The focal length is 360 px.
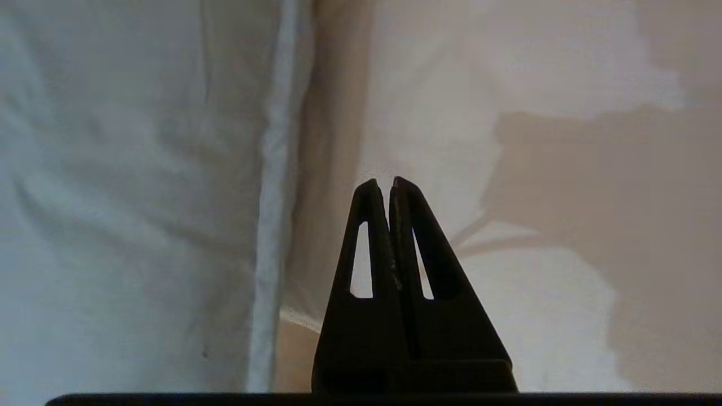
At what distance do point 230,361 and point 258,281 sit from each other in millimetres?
47

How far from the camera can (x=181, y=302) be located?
0.203 m

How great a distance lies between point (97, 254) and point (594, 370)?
0.290 metres

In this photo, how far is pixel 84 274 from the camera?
200 millimetres

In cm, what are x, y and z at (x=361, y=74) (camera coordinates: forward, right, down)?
(28.2, 0.1, -10.2)

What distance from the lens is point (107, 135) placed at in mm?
197

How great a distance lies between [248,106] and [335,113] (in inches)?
3.68

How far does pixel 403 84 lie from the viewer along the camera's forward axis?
0.264 metres

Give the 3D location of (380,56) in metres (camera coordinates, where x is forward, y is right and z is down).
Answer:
(0.276, 0.015, -0.114)

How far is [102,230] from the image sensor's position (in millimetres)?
200

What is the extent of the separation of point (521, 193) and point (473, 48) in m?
0.103

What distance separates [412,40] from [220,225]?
0.613 feet

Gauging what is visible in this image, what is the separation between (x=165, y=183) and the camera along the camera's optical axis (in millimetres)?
199

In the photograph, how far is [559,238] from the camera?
21.3 cm

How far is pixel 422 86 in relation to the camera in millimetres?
257

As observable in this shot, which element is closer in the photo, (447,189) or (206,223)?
(206,223)

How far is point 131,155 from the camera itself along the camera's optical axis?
197 mm

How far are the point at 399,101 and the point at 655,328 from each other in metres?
0.206

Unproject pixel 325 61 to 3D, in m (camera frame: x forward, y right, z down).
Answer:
(0.300, -0.029, -0.120)
